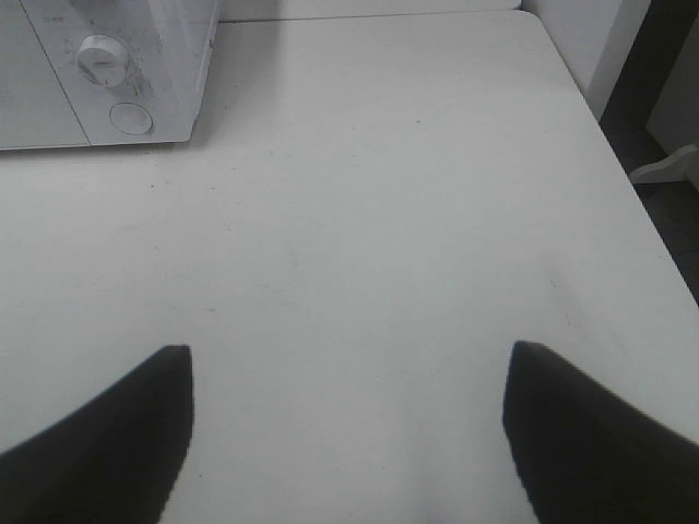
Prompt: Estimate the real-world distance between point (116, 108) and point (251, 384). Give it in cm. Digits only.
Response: 27.6

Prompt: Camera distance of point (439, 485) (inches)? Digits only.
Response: 13.0

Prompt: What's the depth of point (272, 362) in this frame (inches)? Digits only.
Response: 15.2

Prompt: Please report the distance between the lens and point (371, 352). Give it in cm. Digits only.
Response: 38.8

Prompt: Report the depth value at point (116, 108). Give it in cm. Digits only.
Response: 48.1

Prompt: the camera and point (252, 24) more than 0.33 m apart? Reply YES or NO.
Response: YES

